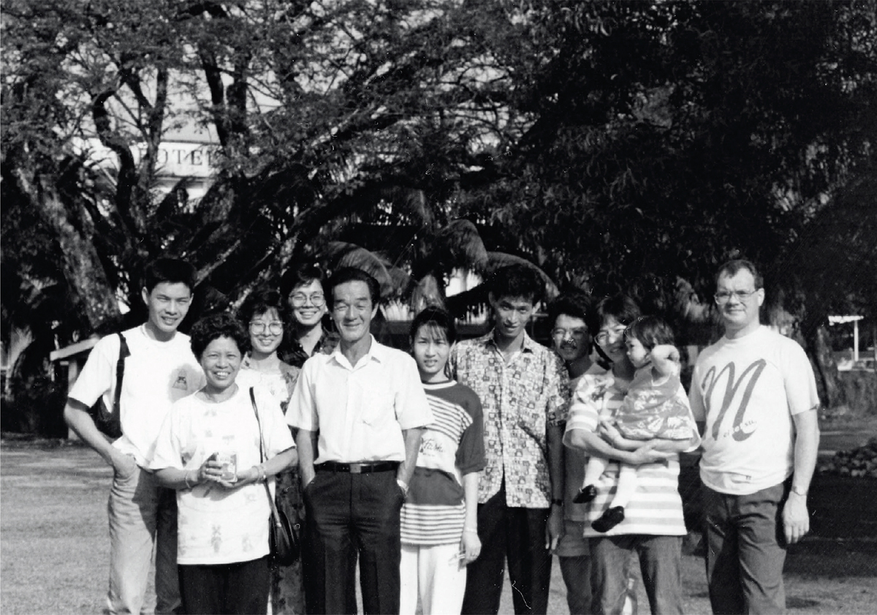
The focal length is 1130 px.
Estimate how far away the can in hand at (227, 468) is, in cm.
475.0
